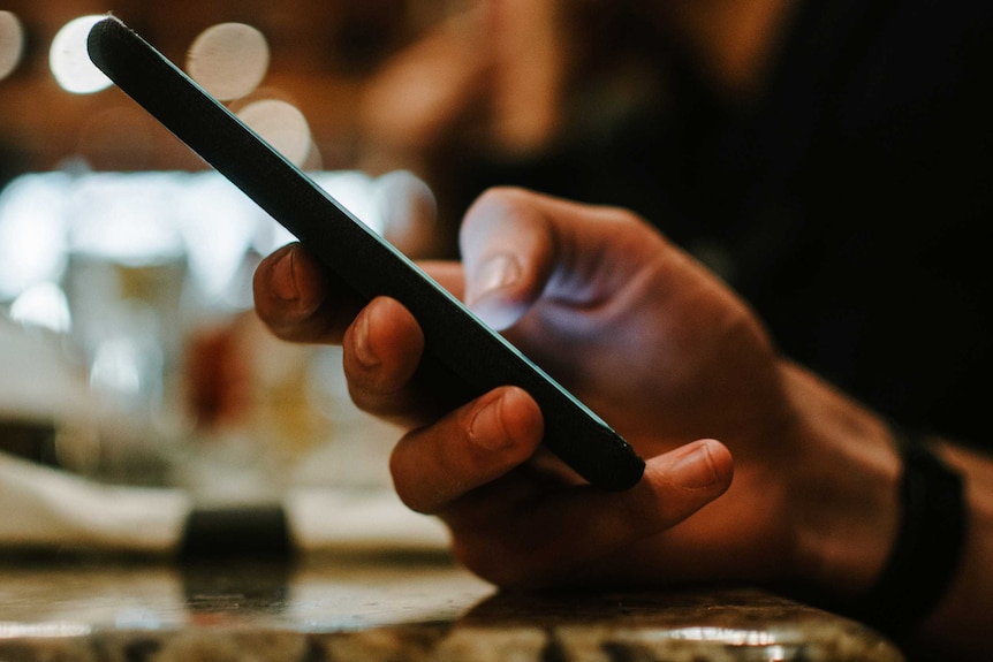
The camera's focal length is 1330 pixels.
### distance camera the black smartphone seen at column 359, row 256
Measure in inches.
10.6 inches

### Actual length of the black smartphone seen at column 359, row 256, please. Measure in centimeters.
14.3 centimeters

